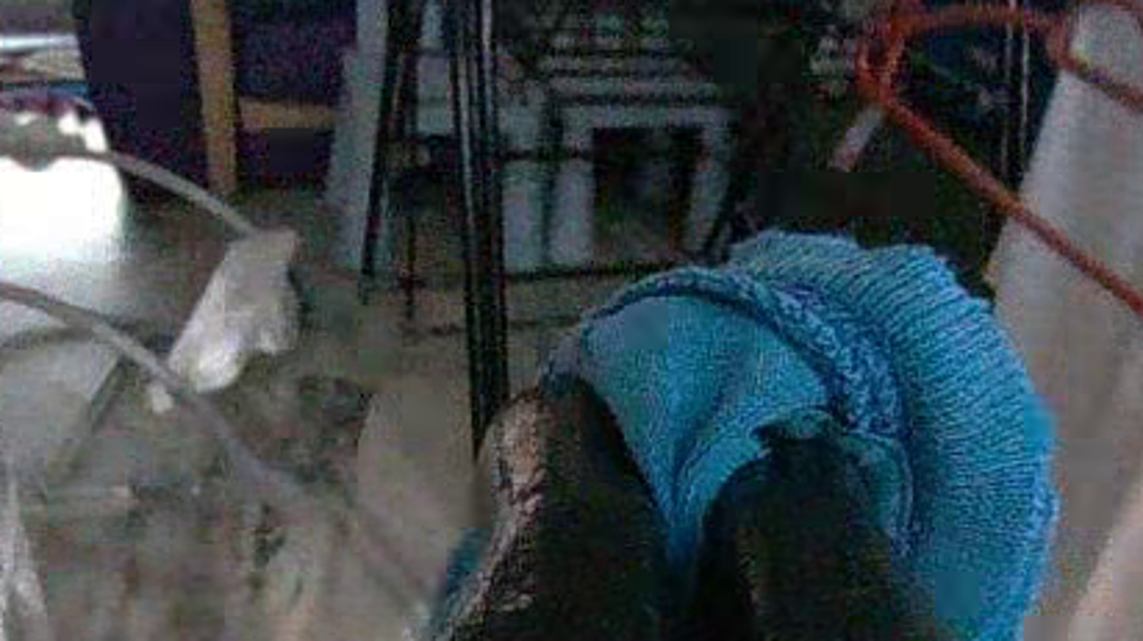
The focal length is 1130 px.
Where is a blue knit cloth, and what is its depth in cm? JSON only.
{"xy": [817, 337], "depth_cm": 8.5}
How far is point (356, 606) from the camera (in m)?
1.103
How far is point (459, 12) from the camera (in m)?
0.903
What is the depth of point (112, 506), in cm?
117.0
